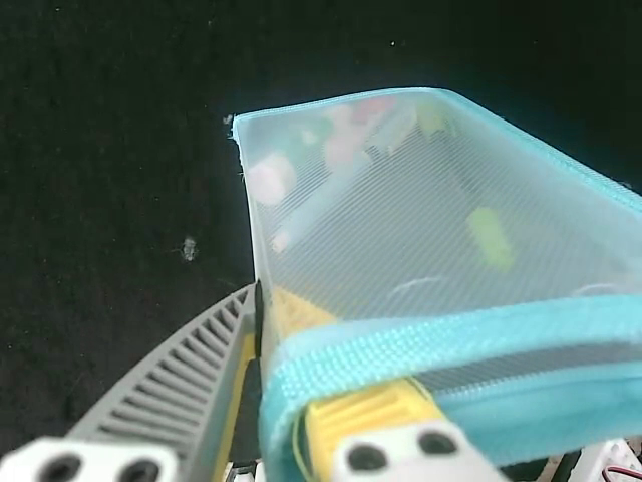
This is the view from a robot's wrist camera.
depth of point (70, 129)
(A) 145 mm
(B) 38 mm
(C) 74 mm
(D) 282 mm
D

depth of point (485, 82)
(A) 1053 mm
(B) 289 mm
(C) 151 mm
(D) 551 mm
B

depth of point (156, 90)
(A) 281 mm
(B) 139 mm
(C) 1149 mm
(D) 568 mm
A

